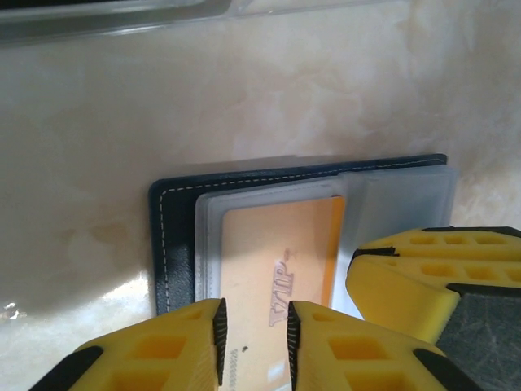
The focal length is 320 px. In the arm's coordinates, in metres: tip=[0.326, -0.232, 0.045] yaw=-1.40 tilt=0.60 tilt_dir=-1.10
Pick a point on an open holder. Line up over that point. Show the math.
Open holder: at (172, 244)
Going straight down, the gripper lands at: (224, 283)
Gap right in the picture ≈ -0.015 m
Gap up in the picture ≈ 0.016 m
Picture right, in the arm's axes = (cos(yaw), sin(yaw)) = (cos(-1.40), sin(-1.40)) = (0.170, -0.985)
Picture up, in the arm's axes = (-sin(yaw), cos(yaw)) = (0.985, 0.170)
Move = gap right * picture right + gap up * picture up = -0.015 * (0.170, -0.985) + 0.016 * (0.985, 0.170) = (0.013, 0.017) m
New position = tip + move = (0.326, -0.232) + (0.013, 0.017) = (0.339, -0.215) m
Length of the move = sqrt(0.013^2 + 0.017^2) = 0.021 m
Lined up before moving (within 0.02 m)? 0.021 >= 0.02, so no
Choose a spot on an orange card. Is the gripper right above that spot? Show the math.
Orange card: at (278, 244)
Going straight down, the gripper lands at: (224, 283)
Gap right in the picture ≈ 0.022 m
Gap up in the picture ≈ 0.010 m
Picture right, in the arm's axes = (cos(yaw), sin(yaw)) = (cos(-1.40), sin(-1.40)) = (0.170, -0.985)
Picture up, in the arm's axes = (-sin(yaw), cos(yaw)) = (0.985, 0.170)
Move = gap right * picture right + gap up * picture up = 0.022 * (0.170, -0.985) + 0.010 * (0.985, 0.170) = (0.014, -0.020) m
New position = tip + move = (0.326, -0.232) + (0.014, -0.020) = (0.340, -0.252) m
Length of the move = sqrt(0.014^2 + (-0.020)^2) = 0.024 m
Lined up (within 0.02 m)? 0.024 >= 0.02, so no
